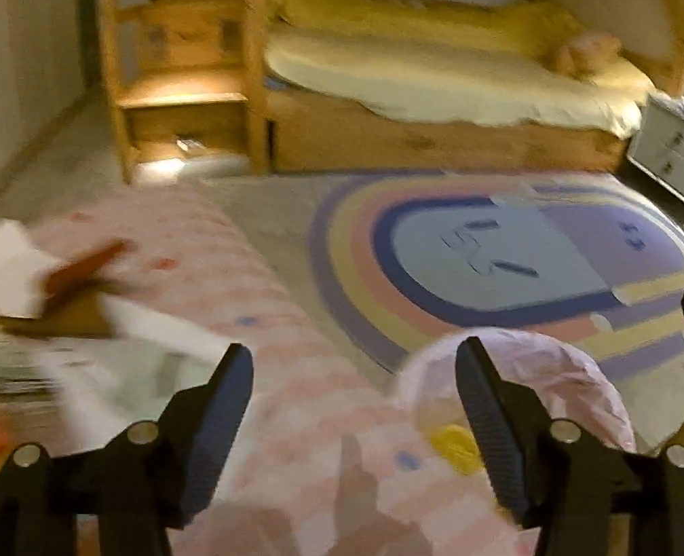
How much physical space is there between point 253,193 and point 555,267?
898 millimetres

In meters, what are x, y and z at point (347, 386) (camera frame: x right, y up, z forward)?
(0.003, -0.065, 0.246)

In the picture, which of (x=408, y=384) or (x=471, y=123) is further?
(x=471, y=123)

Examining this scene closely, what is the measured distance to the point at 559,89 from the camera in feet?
4.499

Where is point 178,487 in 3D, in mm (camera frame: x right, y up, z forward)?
(-30, -39, 66)

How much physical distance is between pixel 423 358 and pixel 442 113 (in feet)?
3.419

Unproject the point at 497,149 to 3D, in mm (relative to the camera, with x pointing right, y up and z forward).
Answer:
(562, 460, 1384)

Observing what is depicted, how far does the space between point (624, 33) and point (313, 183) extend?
6.468 ft

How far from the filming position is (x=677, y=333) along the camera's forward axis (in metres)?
0.846

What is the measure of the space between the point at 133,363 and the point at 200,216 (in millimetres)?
185

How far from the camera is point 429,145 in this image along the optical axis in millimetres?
1329

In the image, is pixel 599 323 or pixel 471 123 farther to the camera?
pixel 471 123

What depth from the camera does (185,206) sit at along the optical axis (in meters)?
0.375

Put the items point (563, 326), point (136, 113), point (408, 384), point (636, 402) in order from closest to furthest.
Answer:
point (408, 384) → point (636, 402) → point (563, 326) → point (136, 113)

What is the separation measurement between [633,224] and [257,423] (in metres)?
1.533

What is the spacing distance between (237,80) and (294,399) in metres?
1.290

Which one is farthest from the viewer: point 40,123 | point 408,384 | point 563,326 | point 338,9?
point 338,9

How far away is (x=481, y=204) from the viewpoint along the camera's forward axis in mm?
1251

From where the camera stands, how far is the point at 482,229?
114.8 cm

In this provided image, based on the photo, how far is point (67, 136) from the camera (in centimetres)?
157.4

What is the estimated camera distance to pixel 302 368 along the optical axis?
244 millimetres

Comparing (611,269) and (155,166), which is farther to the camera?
(155,166)

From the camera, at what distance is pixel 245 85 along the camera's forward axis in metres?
1.125
